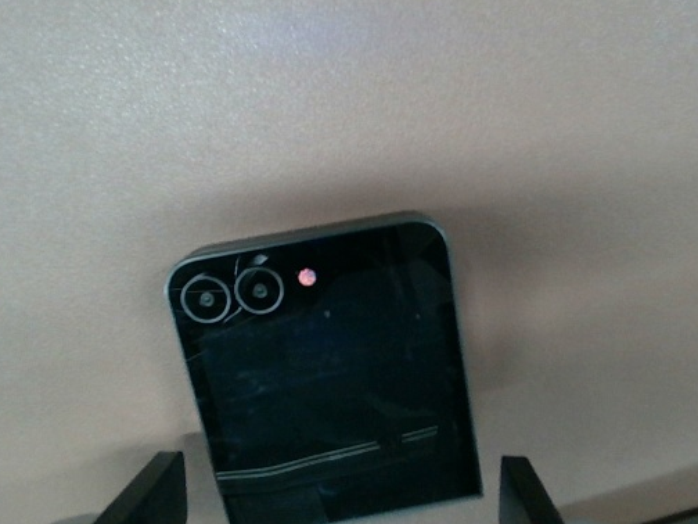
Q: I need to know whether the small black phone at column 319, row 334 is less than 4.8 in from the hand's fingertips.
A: Yes.
